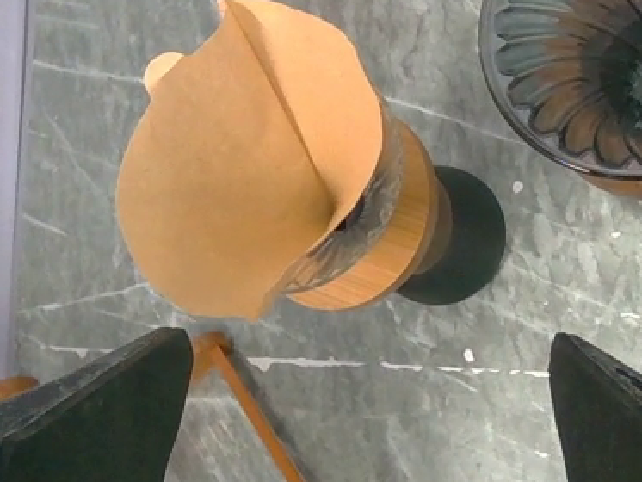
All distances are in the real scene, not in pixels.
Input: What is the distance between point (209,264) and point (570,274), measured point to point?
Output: ~236 mm.
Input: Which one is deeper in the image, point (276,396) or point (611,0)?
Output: Point (276,396).
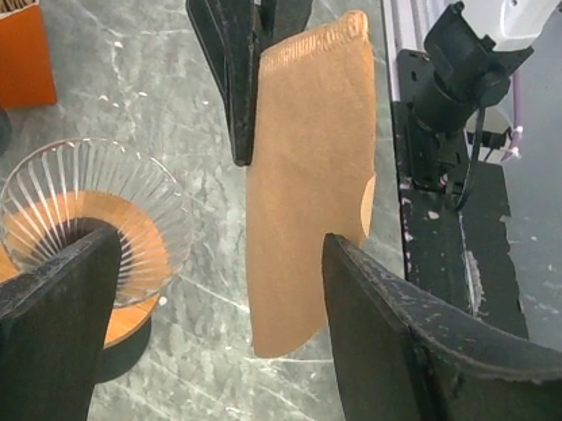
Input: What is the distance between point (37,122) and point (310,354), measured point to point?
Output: ~341 mm.
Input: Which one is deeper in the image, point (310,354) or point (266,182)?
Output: Point (310,354).
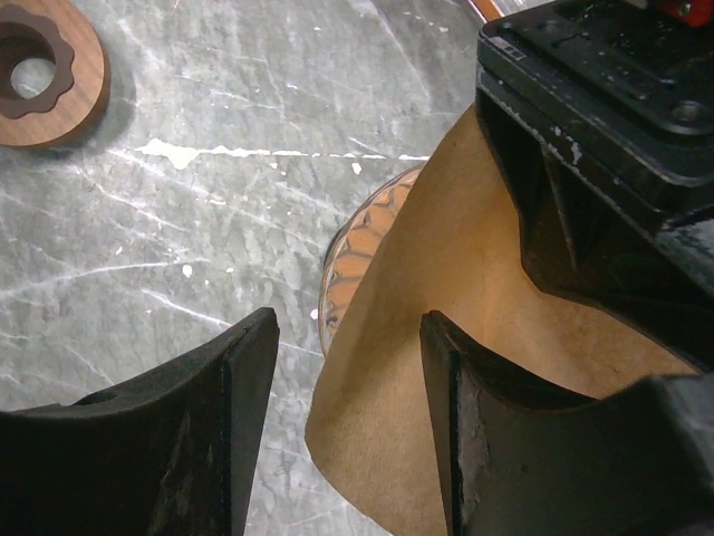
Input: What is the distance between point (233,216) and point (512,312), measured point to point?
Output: ~222 mm.
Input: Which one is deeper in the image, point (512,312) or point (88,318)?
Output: Point (88,318).
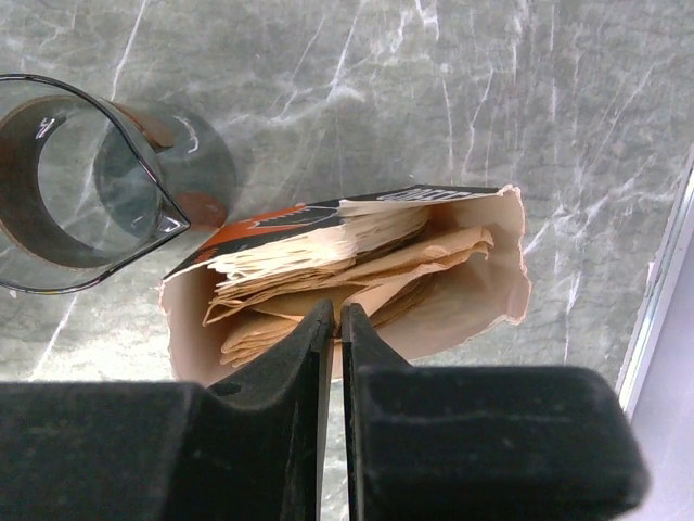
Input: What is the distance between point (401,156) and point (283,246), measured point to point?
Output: ~142 mm.
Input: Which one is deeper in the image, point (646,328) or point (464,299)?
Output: Point (646,328).
